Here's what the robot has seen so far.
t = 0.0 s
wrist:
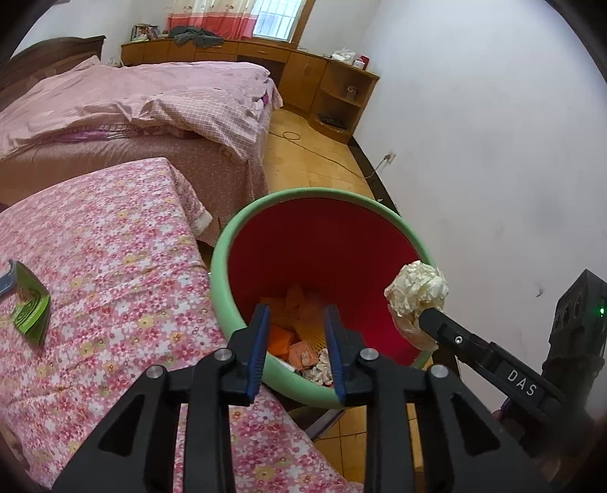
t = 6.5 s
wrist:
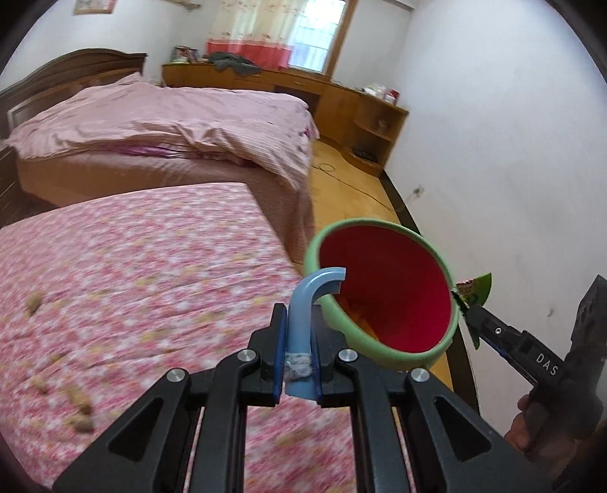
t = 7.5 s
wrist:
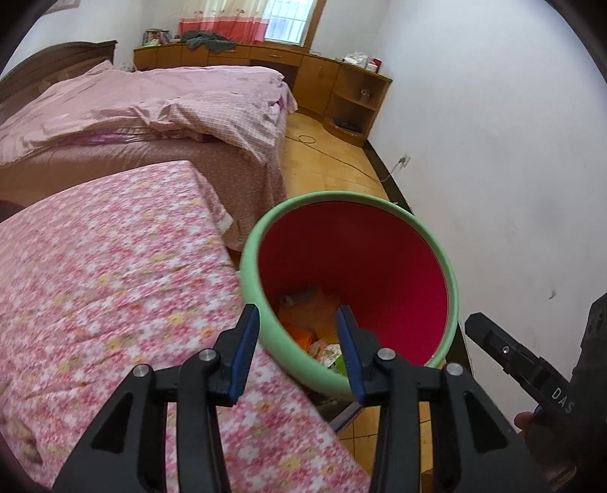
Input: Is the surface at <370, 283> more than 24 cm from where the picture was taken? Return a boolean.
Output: true
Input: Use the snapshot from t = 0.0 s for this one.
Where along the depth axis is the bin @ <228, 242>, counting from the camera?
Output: 19.3 cm
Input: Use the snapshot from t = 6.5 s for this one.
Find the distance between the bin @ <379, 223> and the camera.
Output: 37.5 cm
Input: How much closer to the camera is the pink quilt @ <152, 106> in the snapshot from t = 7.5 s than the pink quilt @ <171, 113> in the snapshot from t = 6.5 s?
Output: 35.9 cm
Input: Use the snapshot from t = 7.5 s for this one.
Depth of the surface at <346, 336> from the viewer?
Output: 9.6 cm
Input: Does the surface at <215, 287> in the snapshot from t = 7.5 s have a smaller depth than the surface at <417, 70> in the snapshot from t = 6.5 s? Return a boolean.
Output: true
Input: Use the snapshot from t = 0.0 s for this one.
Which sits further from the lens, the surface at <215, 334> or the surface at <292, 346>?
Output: the surface at <292, 346>
